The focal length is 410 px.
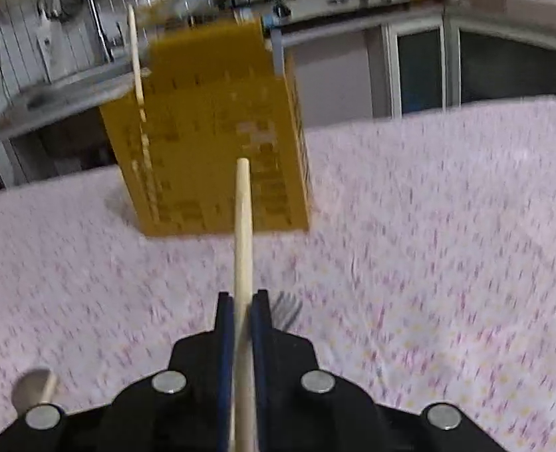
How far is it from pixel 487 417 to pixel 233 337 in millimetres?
161

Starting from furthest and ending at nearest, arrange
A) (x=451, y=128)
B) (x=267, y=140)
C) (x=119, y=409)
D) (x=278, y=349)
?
1. (x=451, y=128)
2. (x=267, y=140)
3. (x=278, y=349)
4. (x=119, y=409)

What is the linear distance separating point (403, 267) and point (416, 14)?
4.119ft

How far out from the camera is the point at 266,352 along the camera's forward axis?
0.310 ft

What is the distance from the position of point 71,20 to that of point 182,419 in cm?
151.7

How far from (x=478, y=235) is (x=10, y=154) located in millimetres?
962

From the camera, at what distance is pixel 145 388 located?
76 millimetres

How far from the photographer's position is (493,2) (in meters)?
1.32

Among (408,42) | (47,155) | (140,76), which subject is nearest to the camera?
(140,76)

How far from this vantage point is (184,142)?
30.4 centimetres

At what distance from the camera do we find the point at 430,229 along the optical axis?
1.015ft

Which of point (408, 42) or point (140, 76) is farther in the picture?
point (408, 42)

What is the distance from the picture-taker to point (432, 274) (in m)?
0.27

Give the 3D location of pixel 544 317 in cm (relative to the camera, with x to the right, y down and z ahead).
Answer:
(17.1, 6.1, 21.7)

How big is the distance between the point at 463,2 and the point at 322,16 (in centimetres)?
64.4

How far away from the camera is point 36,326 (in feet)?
0.91

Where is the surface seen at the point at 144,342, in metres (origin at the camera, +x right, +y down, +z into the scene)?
(-0.089, 0.080, 0.260)

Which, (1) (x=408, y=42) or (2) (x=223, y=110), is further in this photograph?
(1) (x=408, y=42)

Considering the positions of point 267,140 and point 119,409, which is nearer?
point 119,409

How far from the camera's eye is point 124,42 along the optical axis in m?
1.20

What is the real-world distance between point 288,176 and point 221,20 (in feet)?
3.20

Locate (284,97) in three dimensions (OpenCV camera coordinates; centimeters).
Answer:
(0.6, -8.9, 27.6)

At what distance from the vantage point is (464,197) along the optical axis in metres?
0.33
